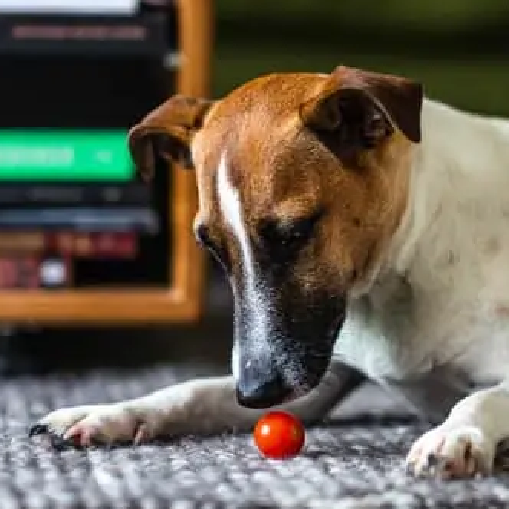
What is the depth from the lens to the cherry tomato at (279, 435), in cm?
140.1
